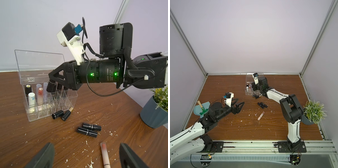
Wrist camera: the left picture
Operator: Find the offset of the pink lipstick at (104, 154) from the fingertip point, expressed in the gripper frame.
A) 0.061 m right / 0.220 m up / 0.125 m forward
B) 0.061 m right / 0.220 m down / 0.125 m forward
C) 0.061 m left / 0.220 m up / 0.125 m forward
D) 0.061 m left / 0.220 m down / 0.125 m forward
Robot: B)
